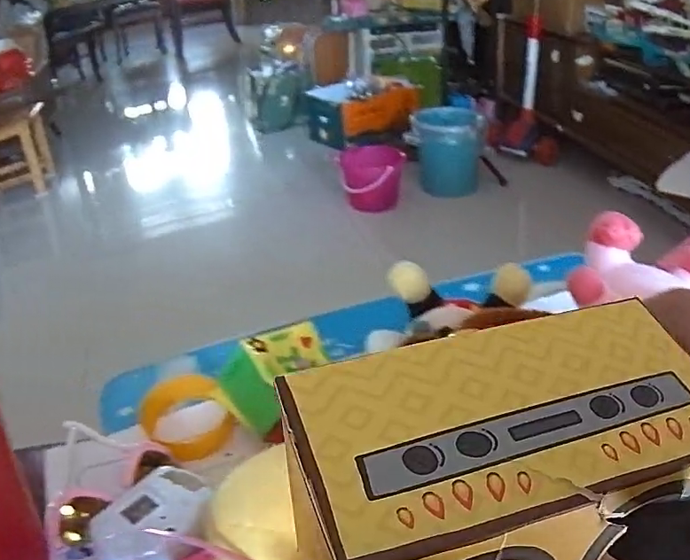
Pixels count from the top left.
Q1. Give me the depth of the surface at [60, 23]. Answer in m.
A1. 4.10

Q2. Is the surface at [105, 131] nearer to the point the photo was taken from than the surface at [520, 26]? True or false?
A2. False

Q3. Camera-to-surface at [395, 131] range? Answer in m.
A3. 2.53

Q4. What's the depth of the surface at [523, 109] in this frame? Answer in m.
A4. 2.33

